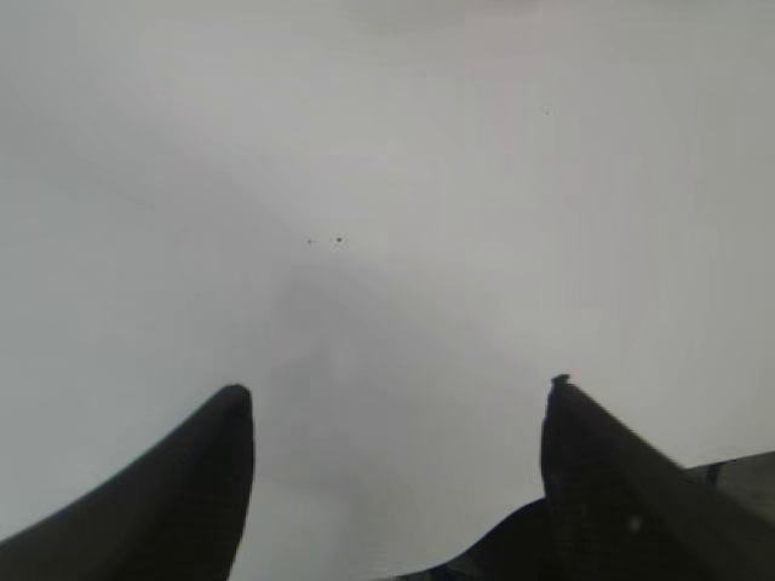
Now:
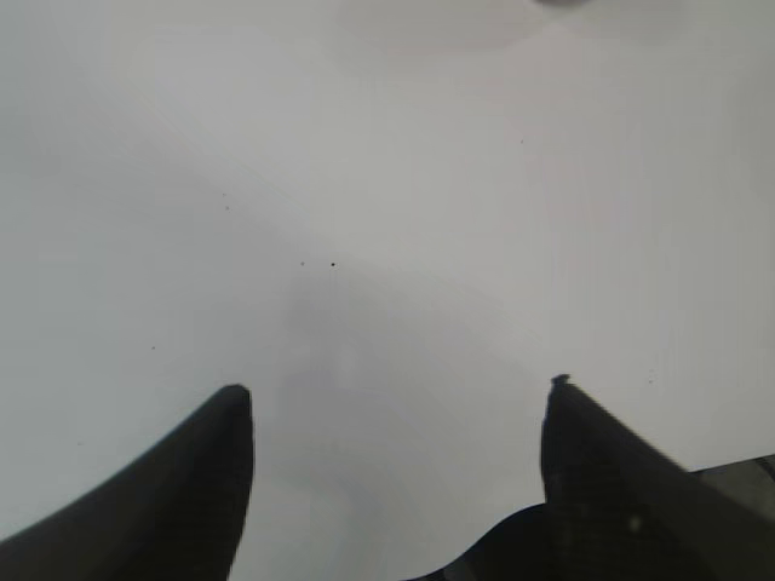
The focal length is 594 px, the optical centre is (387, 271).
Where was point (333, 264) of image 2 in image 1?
[332, 251]
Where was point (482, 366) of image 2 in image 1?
[487, 357]
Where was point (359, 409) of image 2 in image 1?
[359, 403]
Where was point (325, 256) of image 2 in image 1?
[323, 242]
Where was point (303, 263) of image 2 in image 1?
[300, 250]
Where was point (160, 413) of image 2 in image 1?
[151, 408]
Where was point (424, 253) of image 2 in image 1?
[427, 240]
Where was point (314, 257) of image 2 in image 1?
[312, 244]
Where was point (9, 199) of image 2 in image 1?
out of view
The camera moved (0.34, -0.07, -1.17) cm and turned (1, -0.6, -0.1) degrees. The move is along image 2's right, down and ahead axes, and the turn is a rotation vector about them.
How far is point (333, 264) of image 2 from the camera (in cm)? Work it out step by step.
In image 1: (332, 251)
Lens distortion: small
With the camera's turn undone = (332, 251) rotated by (-1, 0.6, 0.1) degrees = (338, 261)
Disparity in x = 338 − 333 = 5 px, too small to triangulate
Depth ≈ 25.7 cm
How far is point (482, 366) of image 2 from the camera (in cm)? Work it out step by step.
In image 1: (487, 357)
Lens distortion: small
With the camera's turn undone = (487, 357) rotated by (-1, 0.6, 0.1) degrees = (494, 368)
Disparity in x = 494 − 482 = 12 px
Pixels from centre = 494 − 387 = 107 px
Depth = (focal length × move right − pixels from centre × move ahead) ÷ disparity = (594 × 0.34 − 107 × (-1.17)) ÷ 12 = (201.96 − (-125.19)) ÷ 12 = 327.15 ÷ 12 = 27.3 cm
